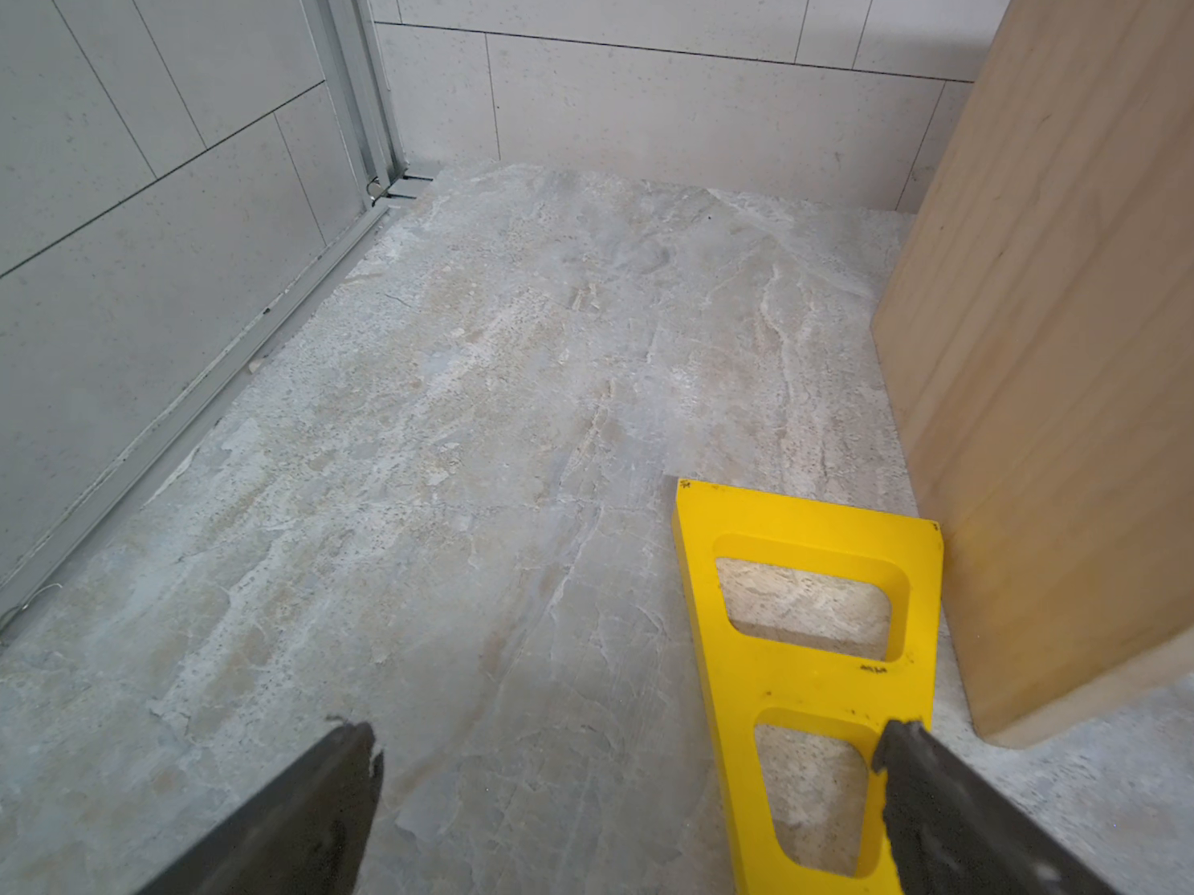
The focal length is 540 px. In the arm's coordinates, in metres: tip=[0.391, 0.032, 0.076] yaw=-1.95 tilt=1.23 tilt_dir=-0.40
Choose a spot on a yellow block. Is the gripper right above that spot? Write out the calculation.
Yellow block: at (767, 682)
Spot straight below the gripper: (620, 830)
Error right in the picture ≈ 0.042 m
Error up in the picture ≈ 0.031 m
Picture right, in the arm's axes = (cos(yaw), sin(yaw)) = (cos(-1.95), sin(-1.95)) = (-0.370, -0.929)
Picture up, in the arm's axes = (-sin(yaw), cos(yaw)) = (0.929, -0.370)
Move = error right × picture right + error up × picture up = 0.042 × (-0.370, -0.929) + 0.031 × (0.929, -0.370) = (0.013, -0.050) m
Target = tip + move = (0.391, 0.032) + (0.013, -0.050) = (0.404, -0.018) m
Length of the move = √(0.013² + (-0.050)²) = 0.052 m
Lined up (within 0.02 m)? 0.052 ≥ 0.02, so no
